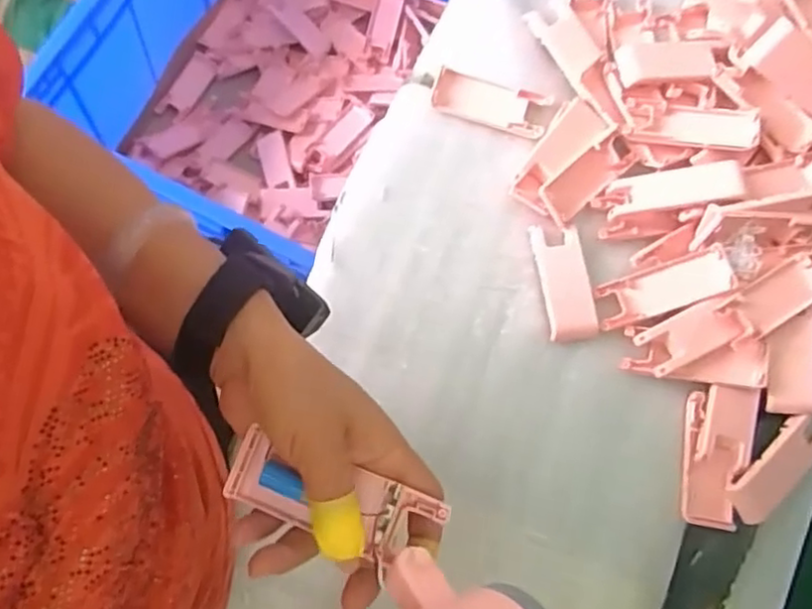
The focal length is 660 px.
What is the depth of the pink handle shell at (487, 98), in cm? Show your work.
Endpoints: (432, 87), (551, 120)
Physical size ≈ 11.2 cm
Apparent size = sqrt((551 - 432)^2 + (120 - 87)^2) = 123 px
Depth = focal length * physical size / apparent size = 660 * 11.2 / 123 = 60.1 cm
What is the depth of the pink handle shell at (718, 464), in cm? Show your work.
Endpoints: (725, 386), (705, 527)
Physical size ≈ 11.4 cm
Apparent size = sqrt((725 - 705)^2 + (527 - 386)^2) = 142 px
Depth = focal length * physical size / apparent size = 660 * 11.4 / 142 = 53.0 cm
